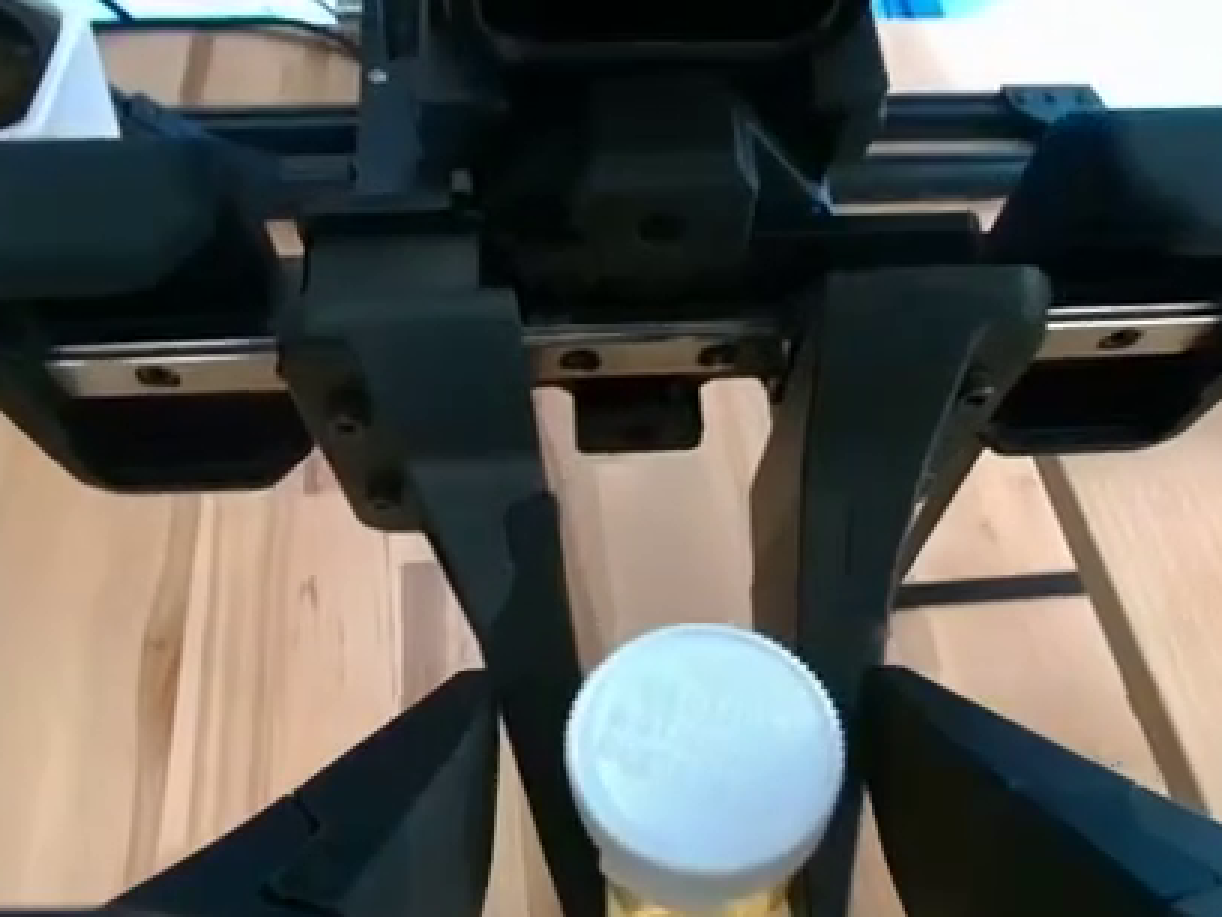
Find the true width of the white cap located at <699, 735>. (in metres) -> 0.026
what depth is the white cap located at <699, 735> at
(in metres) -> 0.092
